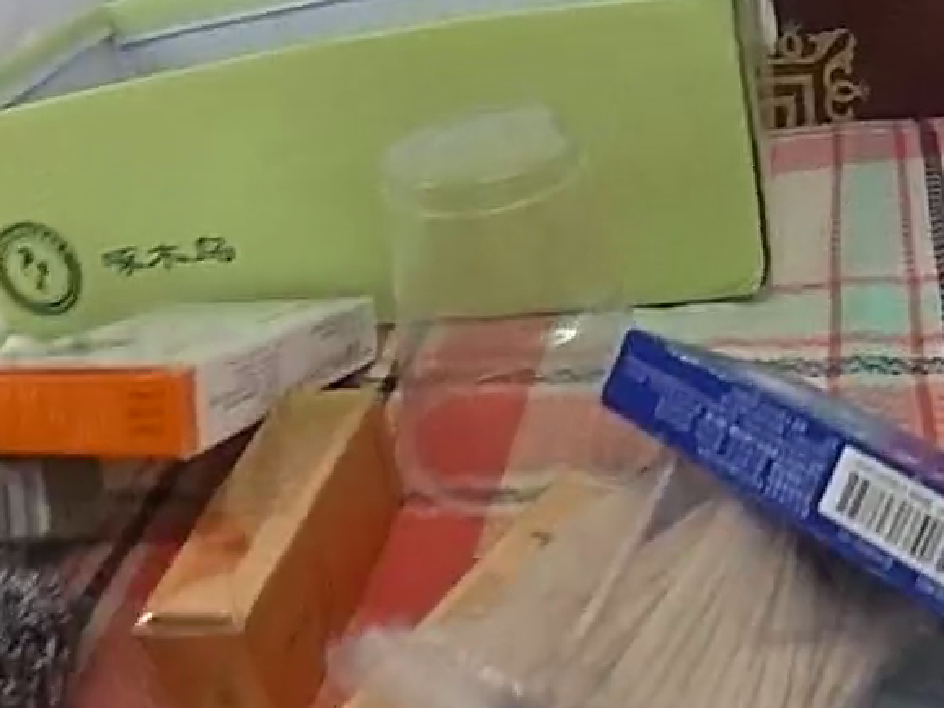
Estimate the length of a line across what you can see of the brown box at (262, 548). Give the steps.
True size ≈ 3.8 cm
Opposite edges: (200, 517), (359, 597)
Size in pixels = √((359 − 200)² + (597 − 517)²) = 178 px
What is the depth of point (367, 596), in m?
0.262
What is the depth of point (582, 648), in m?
0.188
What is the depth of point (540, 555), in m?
0.219
